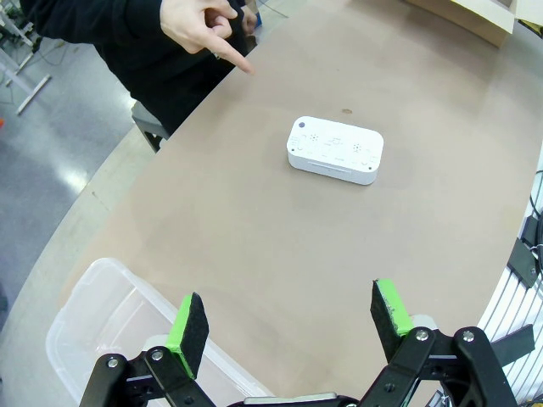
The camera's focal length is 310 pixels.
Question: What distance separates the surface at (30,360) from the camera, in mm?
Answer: 1305 millimeters.

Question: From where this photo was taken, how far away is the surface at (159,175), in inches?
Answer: 20 inches.

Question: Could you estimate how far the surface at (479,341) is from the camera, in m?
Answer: 0.09 meters.

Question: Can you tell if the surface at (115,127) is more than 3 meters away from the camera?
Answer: No.

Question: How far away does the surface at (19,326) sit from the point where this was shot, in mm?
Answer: 1387 millimeters.

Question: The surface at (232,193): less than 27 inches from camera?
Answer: Yes.

